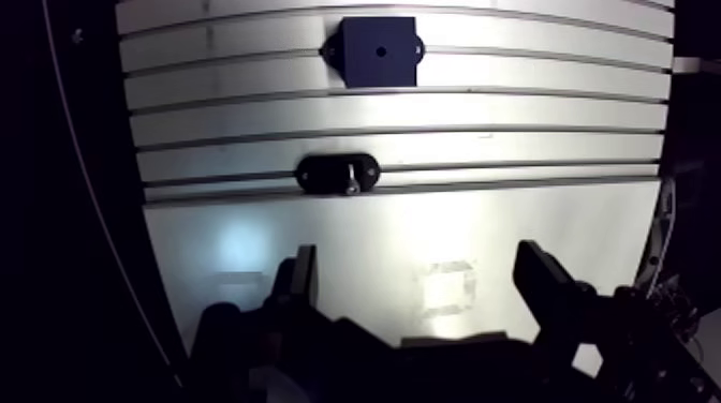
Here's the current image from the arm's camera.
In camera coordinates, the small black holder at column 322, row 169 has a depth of 50.6 cm.
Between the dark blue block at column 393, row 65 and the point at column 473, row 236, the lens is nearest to the dark blue block at column 393, row 65.
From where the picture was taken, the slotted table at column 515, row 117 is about 49.8 cm away.
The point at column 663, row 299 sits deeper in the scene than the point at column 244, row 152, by 118.9 cm.
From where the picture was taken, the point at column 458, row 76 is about 47.5 cm away.
